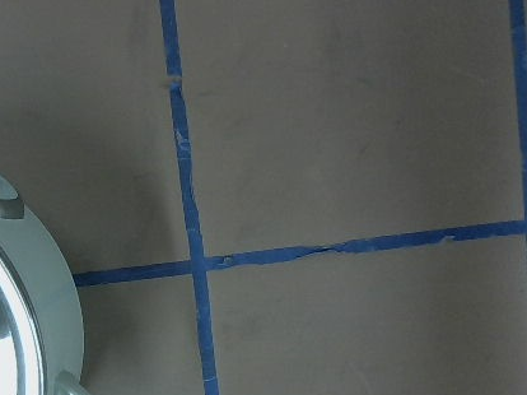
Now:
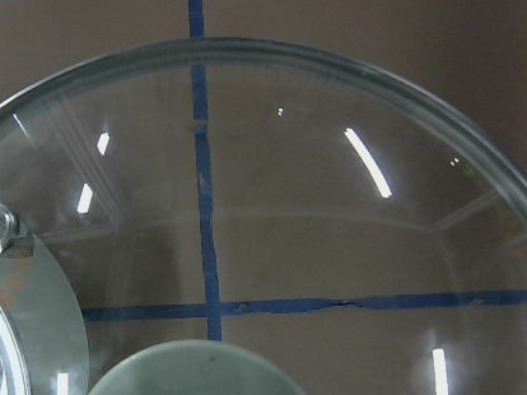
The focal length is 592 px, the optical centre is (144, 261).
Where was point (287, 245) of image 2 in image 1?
[266, 196]
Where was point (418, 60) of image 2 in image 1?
[380, 8]
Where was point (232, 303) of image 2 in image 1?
[216, 258]
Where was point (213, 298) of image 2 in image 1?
[197, 254]
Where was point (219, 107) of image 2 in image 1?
[192, 62]
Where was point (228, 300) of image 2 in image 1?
[213, 254]
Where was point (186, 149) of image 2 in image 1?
[161, 106]
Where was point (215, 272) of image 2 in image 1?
[198, 227]
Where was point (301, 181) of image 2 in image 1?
[276, 132]
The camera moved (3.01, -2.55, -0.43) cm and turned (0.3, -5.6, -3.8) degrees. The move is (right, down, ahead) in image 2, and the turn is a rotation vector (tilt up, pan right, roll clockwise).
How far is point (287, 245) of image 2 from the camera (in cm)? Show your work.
Match in image 1: (266, 196)
Lens distortion: small
With the camera's turn undone = (266, 196) rotated by (-0.3, 5.6, 3.8) degrees = (332, 208)
Disparity in x = 332 - 287 = 45 px
Pixels from centre = 332 - 144 = 188 px
Depth = (focal length * move right - pixels from centre * move ahead) / disparity = (592 * 3.01 - 188 * (-0.43)) / 45 = (1781.92 - (-80.84)) / 45 = 1862.76 / 45 = 41.4 cm
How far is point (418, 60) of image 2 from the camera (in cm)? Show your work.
Match in image 1: (380, 8)
Lens distortion: small
With the camera's turn undone = (380, 8) rotated by (-0.3, 5.6, 3.8) degrees = (467, 19)
Disparity in x = 467 - 418 = 49 px
Pixels from centre = 467 - 144 = 323 px
Depth = (focal length * move right - pixels from centre * move ahead) / disparity = (592 * 3.01 - 323 * (-0.43)) / 49 = (1781.92 - (-138.89)) / 49 = 1920.81 / 49 = 39.2 cm
